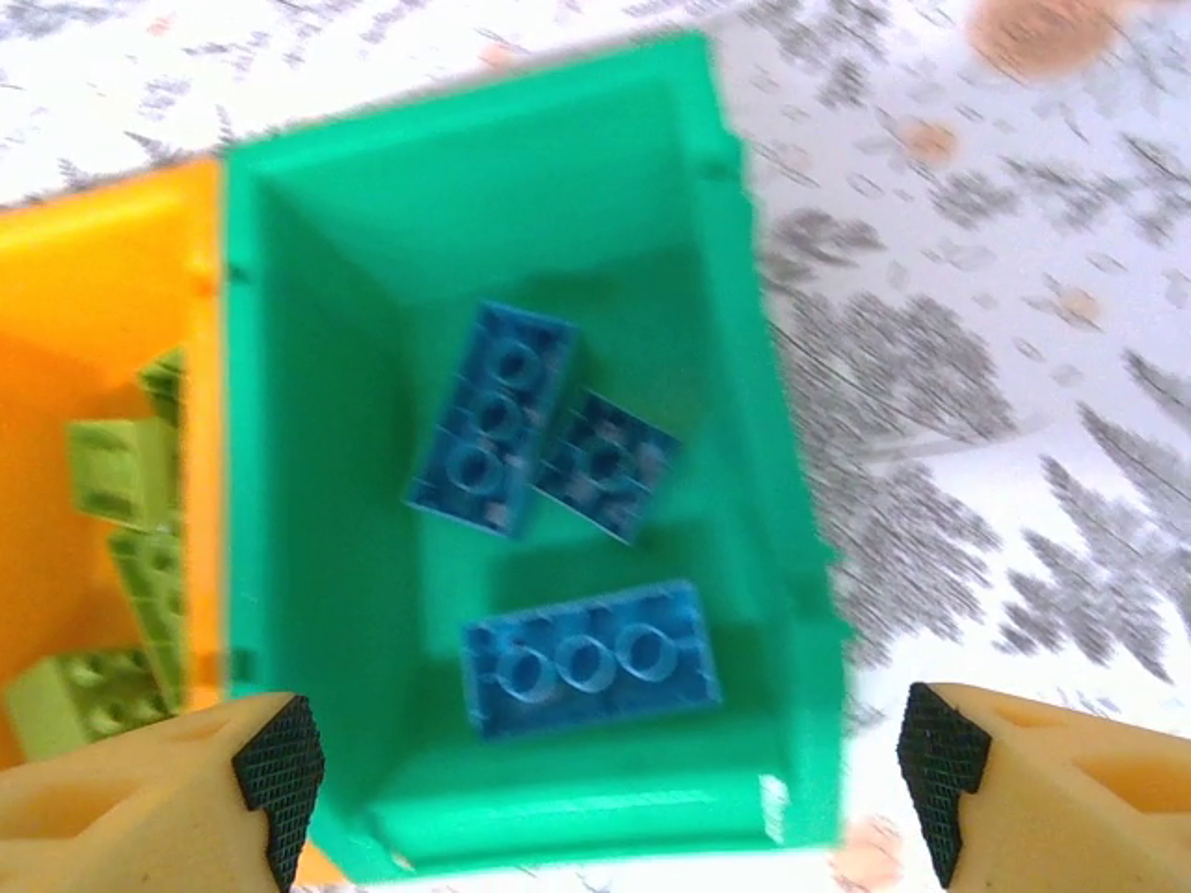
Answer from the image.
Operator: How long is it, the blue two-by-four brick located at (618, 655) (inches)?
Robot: approximately 2.5 inches
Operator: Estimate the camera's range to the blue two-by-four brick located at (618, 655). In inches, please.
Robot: approximately 7.3 inches
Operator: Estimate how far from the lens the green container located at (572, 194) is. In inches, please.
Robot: approximately 7.7 inches
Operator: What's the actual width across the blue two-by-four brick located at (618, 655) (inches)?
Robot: approximately 1.2 inches
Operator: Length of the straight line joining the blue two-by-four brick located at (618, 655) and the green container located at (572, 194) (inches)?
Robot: approximately 4.8 inches
